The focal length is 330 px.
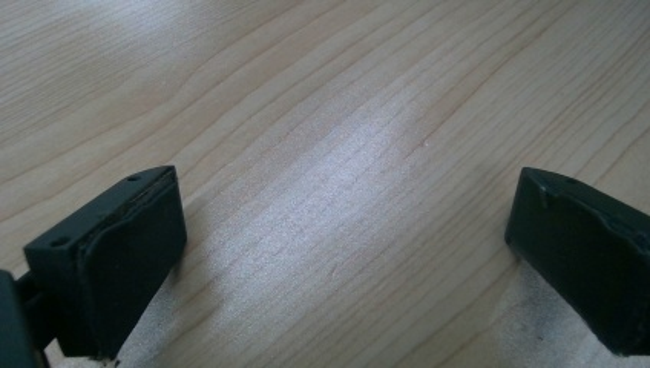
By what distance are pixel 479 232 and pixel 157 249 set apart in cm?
8.7

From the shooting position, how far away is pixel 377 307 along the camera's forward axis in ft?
0.30

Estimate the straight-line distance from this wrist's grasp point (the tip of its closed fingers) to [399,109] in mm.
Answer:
32

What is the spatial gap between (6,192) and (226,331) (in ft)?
0.27

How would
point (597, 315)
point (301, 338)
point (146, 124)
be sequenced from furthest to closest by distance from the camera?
point (146, 124) > point (301, 338) > point (597, 315)

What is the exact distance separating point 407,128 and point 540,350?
0.07 m

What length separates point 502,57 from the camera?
0.411ft

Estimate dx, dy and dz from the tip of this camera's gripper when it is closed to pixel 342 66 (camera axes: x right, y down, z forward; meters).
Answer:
(-0.003, -0.045, 0.010)

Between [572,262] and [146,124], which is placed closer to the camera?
[572,262]

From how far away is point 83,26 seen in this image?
12.7 cm

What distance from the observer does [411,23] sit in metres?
0.13

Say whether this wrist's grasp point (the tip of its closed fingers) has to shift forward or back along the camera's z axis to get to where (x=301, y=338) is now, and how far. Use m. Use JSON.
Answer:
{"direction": "back", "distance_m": 0.024}

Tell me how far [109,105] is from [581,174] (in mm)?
160

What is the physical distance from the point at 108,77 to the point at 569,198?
5.63 inches

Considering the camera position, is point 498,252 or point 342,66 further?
point 342,66

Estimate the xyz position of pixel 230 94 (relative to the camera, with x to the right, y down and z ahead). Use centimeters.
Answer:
(-3.3, -3.2, 11.7)

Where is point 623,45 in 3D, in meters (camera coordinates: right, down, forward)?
(0.116, -0.054, 0.129)

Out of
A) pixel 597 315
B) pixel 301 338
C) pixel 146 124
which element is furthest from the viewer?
pixel 146 124

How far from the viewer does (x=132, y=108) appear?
0.372 feet

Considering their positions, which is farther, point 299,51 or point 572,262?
point 299,51

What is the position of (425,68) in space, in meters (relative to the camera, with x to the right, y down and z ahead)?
(0.037, -0.043, 0.123)

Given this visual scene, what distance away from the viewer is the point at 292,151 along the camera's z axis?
10.9 centimetres

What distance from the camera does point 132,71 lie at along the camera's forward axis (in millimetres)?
119

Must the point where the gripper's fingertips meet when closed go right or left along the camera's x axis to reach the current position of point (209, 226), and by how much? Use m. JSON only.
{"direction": "left", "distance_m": 0.044}

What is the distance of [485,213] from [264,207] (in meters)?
0.07

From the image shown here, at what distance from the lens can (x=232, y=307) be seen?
90mm

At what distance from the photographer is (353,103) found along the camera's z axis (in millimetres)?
116
